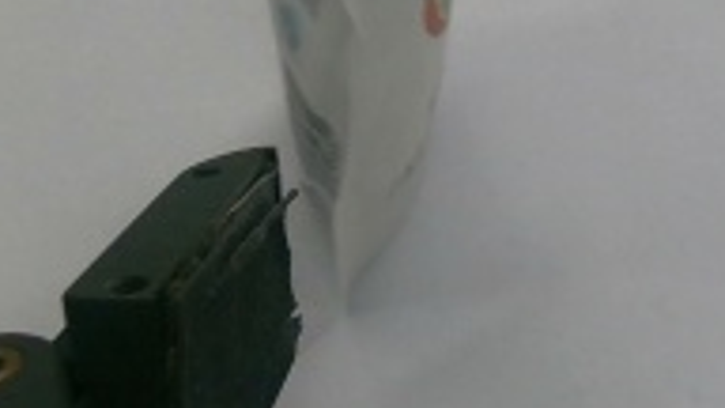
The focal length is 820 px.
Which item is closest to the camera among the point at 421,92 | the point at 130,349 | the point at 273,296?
the point at 130,349

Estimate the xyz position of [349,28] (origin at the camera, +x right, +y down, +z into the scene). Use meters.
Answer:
(-0.002, -0.029, 0.136)

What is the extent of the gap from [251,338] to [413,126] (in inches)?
3.79

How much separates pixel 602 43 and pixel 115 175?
0.476 ft

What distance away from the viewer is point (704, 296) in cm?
19.1

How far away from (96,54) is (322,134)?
0.11m

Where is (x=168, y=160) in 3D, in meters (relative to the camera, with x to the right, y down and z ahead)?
(-0.048, -0.011, 0.219)

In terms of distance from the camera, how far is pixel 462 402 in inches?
6.93

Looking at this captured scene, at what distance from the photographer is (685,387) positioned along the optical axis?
176mm

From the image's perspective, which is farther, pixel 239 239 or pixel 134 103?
pixel 134 103

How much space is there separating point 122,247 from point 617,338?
0.13 m

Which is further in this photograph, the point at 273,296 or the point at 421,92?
the point at 421,92

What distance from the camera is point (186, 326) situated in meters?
0.08

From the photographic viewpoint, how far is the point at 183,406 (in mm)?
77

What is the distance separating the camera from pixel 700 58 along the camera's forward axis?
9.59 inches

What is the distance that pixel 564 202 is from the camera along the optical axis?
20.9 cm

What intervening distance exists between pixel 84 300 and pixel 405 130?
108 millimetres

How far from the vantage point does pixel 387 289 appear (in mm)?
194

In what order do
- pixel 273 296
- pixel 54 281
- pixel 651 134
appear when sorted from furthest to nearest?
pixel 651 134 → pixel 54 281 → pixel 273 296

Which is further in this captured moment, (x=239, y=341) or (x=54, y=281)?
(x=54, y=281)

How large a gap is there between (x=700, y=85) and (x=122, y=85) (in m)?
0.17

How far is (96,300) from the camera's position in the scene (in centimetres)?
7.5

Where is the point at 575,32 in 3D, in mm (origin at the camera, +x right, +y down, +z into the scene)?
(67, -54, 250)
